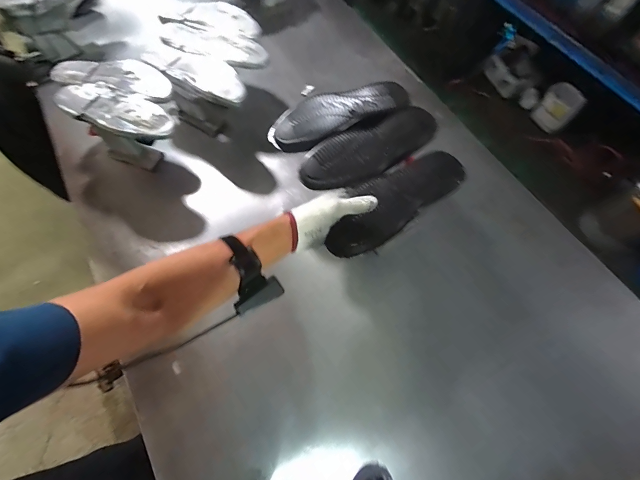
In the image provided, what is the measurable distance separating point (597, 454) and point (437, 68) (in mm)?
2018

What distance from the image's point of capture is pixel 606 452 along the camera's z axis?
54.2cm

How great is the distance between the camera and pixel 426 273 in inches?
26.50

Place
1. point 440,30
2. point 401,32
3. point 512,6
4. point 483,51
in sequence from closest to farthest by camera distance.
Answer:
point 512,6 < point 483,51 < point 440,30 < point 401,32

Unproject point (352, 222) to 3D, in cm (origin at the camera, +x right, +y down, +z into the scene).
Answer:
(5.5, -3.0, 53.1)

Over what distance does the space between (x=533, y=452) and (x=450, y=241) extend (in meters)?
0.420

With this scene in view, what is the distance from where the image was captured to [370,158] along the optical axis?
0.580m

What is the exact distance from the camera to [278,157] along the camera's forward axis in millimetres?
814

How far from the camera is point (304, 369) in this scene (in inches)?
25.89

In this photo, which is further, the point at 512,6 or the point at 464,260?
the point at 512,6

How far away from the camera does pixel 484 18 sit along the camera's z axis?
5.502 feet

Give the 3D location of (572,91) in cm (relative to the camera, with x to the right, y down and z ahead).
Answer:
(136.3, -80.2, 168.1)

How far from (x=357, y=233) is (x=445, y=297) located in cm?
26.6

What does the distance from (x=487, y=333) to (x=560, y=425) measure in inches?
9.12

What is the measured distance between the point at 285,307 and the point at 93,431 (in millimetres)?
1093

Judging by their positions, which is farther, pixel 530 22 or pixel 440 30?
pixel 440 30

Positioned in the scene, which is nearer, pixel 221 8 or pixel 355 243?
pixel 355 243

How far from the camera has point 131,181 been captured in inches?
29.91

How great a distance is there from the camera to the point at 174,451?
56.5 centimetres

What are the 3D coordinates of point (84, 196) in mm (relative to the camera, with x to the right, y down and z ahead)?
(-578, -106, 767)

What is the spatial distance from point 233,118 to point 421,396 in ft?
2.642

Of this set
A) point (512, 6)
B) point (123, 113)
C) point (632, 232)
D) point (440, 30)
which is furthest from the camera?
point (440, 30)

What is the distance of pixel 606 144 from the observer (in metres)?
1.502
